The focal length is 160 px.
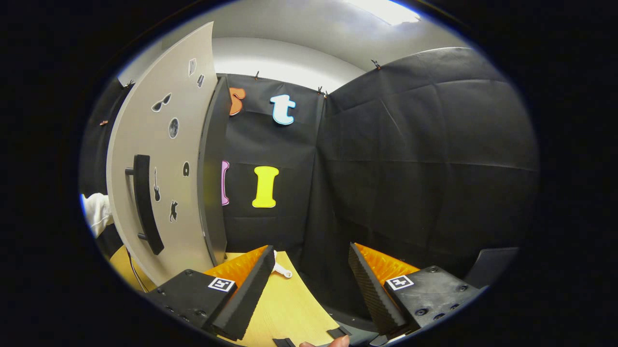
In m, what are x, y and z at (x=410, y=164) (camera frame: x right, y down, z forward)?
(0.400, -0.060, 0.522)

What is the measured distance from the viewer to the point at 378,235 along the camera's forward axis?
0.645 meters

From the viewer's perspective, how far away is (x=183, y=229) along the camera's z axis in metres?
0.258

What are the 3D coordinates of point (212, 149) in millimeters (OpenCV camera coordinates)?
(-359, -116, 481)

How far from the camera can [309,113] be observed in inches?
45.21

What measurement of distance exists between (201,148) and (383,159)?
72.7cm

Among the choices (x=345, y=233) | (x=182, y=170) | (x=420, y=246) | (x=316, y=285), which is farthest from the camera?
(x=316, y=285)

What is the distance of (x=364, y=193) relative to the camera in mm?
762

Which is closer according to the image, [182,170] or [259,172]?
[182,170]

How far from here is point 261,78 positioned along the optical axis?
2.992 feet

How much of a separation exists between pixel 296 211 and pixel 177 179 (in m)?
1.039

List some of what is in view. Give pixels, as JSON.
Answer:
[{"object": "white sleeve", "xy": [96, 212]}, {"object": "swung-open cabinet door", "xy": [159, 159]}, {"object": "wooden table", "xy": [284, 304]}]

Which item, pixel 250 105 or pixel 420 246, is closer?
pixel 420 246

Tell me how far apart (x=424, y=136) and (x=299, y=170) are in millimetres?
904

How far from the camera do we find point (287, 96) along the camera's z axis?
103.0cm

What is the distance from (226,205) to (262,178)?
330mm

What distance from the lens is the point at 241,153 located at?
94.6 cm

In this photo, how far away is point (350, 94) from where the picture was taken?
0.850 meters
